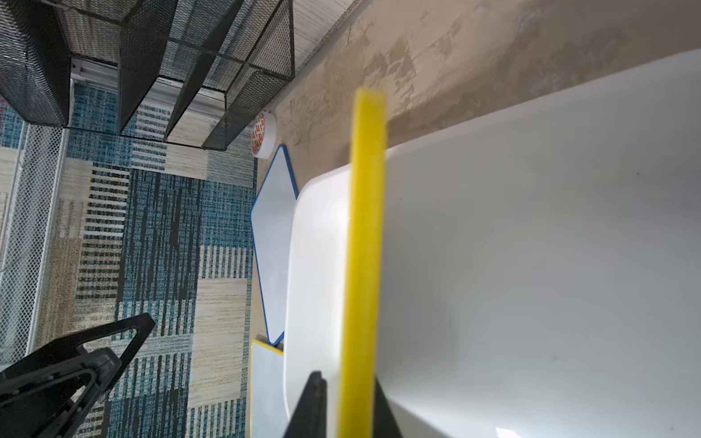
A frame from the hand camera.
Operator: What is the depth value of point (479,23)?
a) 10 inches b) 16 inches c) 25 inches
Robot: a
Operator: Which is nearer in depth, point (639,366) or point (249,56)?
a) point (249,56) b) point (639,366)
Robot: b
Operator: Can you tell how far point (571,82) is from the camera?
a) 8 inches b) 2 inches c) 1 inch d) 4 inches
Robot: a
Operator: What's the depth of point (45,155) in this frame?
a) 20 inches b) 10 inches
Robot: a
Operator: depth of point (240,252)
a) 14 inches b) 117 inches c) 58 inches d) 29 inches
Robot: d
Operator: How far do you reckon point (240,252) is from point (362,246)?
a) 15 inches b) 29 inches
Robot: b
